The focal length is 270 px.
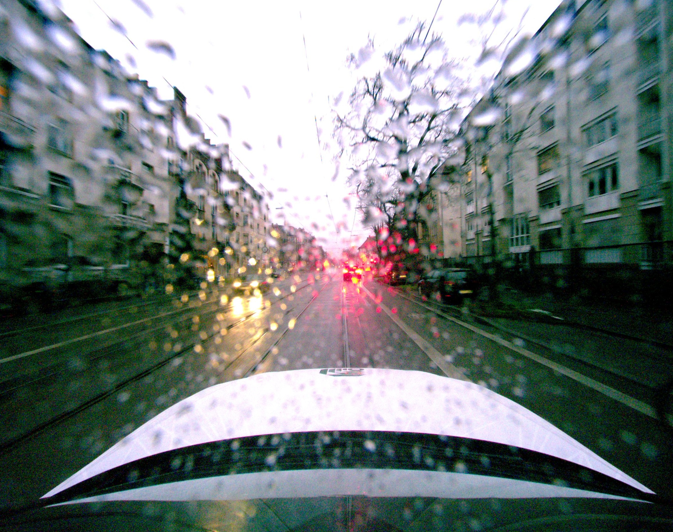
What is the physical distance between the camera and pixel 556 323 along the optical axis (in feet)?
22.9

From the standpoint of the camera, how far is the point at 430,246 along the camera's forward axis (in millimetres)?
45393

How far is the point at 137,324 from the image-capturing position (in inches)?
314

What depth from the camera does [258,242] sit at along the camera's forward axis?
56.9m

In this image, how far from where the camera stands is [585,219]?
16.5 metres

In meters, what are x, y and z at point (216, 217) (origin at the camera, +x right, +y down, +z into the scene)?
(-16.51, -6.52, 37.36)

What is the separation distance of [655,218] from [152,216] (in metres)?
34.7

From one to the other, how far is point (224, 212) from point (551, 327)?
41501 millimetres

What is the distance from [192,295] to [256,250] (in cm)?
3998

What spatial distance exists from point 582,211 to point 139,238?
31.3 metres

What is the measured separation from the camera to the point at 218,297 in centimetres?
1535

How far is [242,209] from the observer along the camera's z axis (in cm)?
4668

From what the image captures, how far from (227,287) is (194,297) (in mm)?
8011

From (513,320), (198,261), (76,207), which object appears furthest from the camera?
(198,261)

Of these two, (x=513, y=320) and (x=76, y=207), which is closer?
(x=513, y=320)

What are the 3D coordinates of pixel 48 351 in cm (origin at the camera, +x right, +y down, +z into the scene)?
(-579, 170, 551)

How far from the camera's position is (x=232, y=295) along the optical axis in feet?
54.4

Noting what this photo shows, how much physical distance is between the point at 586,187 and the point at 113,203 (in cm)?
3737

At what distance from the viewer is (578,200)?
16.9 meters

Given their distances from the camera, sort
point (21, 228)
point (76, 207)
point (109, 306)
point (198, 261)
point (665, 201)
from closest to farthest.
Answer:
point (109, 306), point (665, 201), point (21, 228), point (76, 207), point (198, 261)

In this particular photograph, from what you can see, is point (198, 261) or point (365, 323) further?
point (198, 261)

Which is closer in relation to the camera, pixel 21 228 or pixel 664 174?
pixel 664 174

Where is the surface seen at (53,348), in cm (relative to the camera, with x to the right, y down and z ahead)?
(-589, 169, 572)
